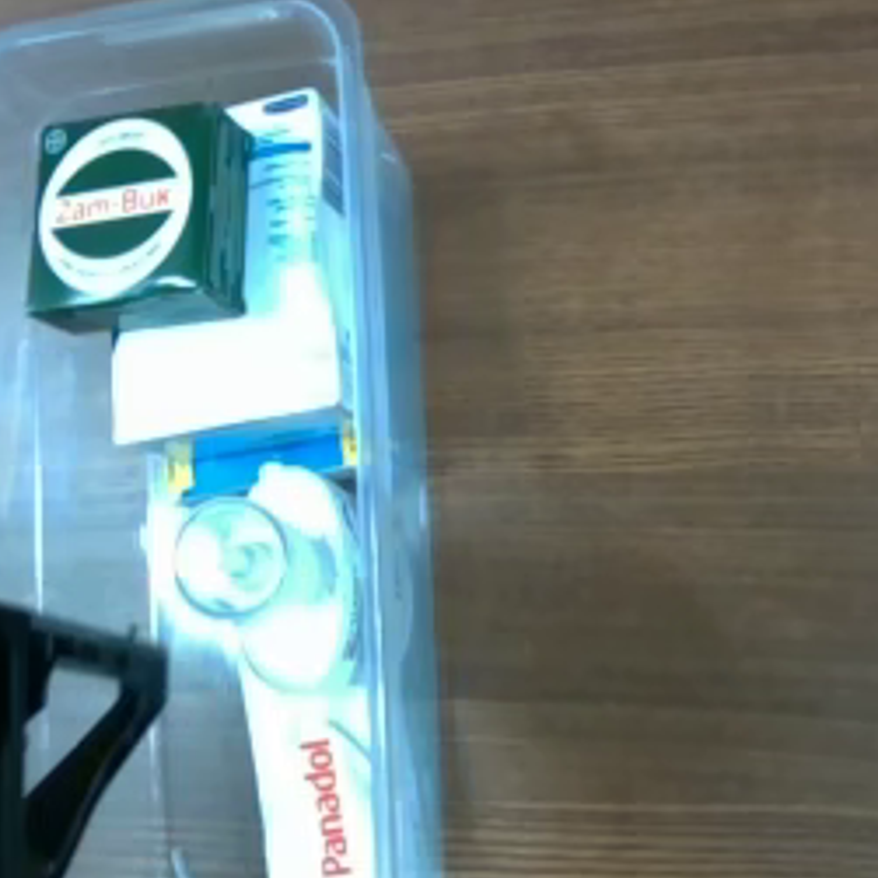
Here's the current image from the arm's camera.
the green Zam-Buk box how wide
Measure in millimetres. Approximately 67 millimeters
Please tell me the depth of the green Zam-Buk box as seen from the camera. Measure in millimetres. Approximately 344 millimeters
